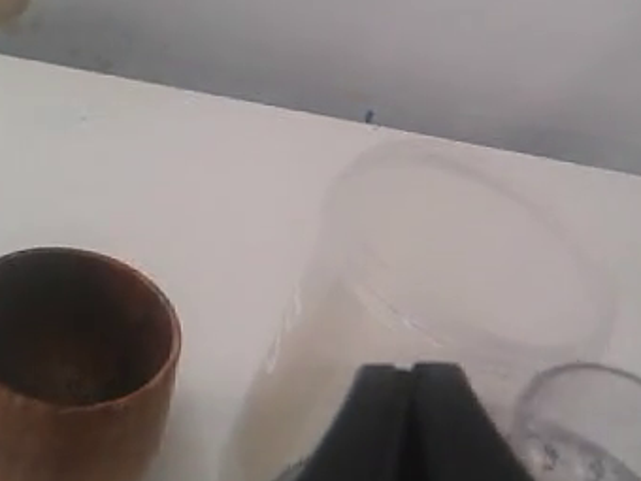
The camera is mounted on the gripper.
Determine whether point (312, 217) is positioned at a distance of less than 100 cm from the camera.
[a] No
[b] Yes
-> b
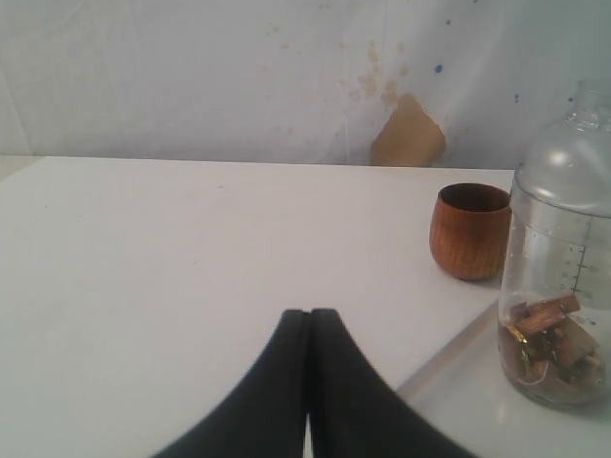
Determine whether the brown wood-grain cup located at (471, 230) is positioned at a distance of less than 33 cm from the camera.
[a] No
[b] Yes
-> a
